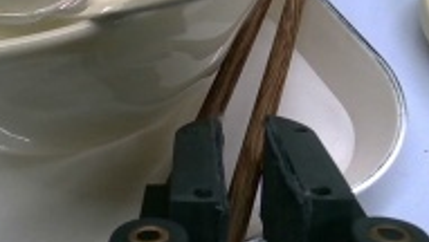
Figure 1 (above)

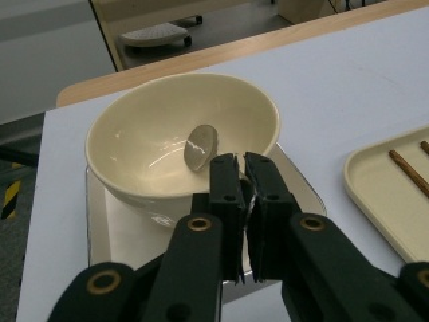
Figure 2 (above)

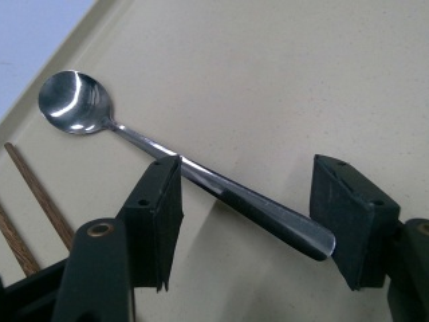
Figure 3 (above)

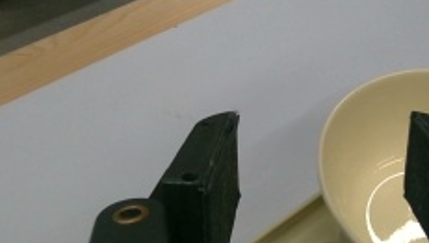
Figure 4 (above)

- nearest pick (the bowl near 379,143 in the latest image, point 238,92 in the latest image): the bowl near 379,143 in the latest image
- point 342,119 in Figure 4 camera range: 19.2 cm
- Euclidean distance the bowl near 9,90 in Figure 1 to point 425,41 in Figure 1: 13.4 cm
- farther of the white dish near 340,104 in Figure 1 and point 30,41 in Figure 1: the white dish near 340,104 in Figure 1
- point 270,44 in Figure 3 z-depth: 14.5 cm
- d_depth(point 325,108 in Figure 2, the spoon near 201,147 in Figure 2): 5.4 cm
